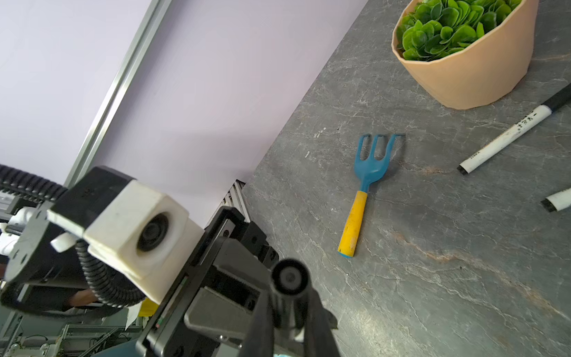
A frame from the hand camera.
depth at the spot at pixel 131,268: 0.102 m
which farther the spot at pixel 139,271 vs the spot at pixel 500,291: the spot at pixel 500,291
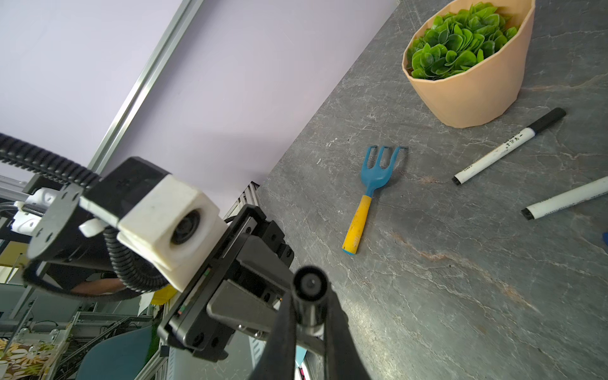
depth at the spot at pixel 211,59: 0.536 m
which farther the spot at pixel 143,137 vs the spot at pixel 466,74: the spot at pixel 143,137
